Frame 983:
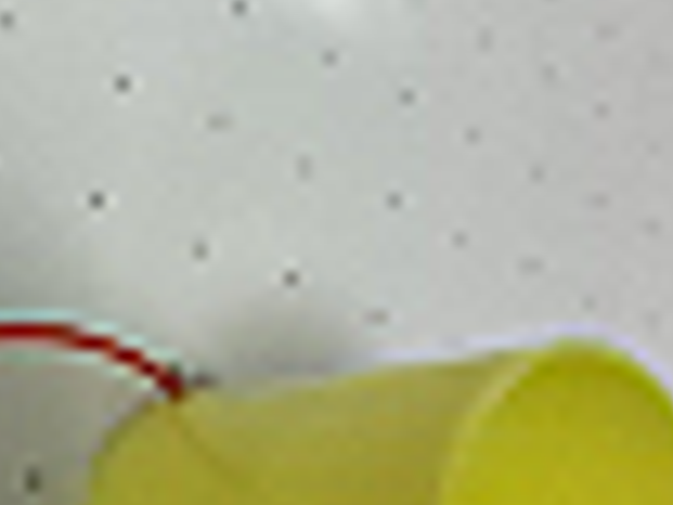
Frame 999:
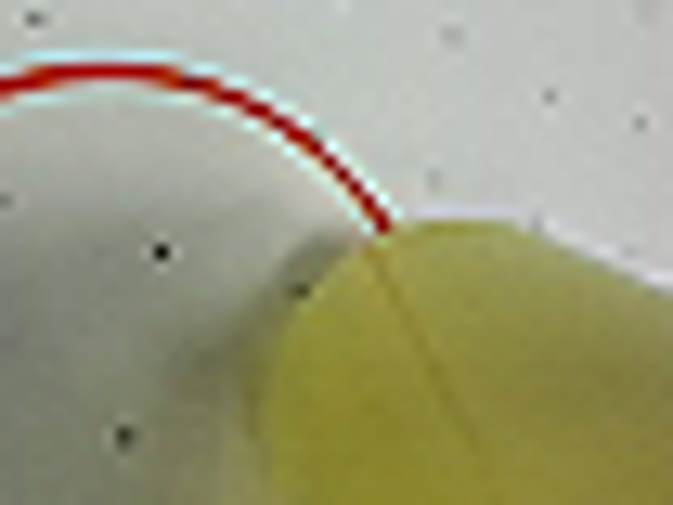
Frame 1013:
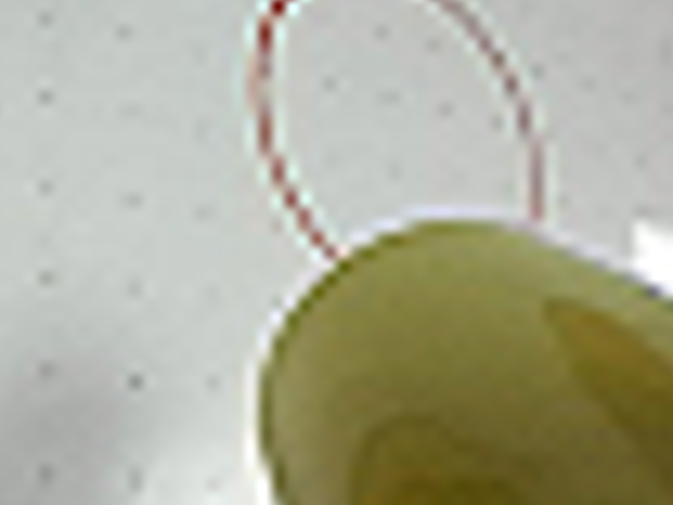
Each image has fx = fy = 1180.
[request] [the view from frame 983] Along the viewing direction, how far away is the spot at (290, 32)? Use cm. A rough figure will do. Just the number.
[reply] 25
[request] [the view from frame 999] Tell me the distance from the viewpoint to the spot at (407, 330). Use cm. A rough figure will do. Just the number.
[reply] 15
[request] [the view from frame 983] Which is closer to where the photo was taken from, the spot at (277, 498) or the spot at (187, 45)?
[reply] spot at (277, 498)
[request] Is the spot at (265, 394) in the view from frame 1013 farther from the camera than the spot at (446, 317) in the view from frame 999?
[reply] yep
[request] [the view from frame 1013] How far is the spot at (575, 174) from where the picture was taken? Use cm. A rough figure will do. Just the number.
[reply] 45
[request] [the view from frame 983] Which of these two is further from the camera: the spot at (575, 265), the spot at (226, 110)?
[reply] spot at (575, 265)
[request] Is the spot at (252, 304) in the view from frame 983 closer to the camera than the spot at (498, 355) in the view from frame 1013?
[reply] nope
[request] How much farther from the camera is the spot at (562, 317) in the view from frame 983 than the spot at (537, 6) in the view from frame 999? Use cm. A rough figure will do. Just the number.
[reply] 9
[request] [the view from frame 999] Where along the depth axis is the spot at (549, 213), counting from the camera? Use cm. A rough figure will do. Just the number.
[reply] 22
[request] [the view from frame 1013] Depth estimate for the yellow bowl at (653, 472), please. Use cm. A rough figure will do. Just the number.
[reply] 11
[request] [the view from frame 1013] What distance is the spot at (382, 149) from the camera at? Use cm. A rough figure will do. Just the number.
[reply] 39
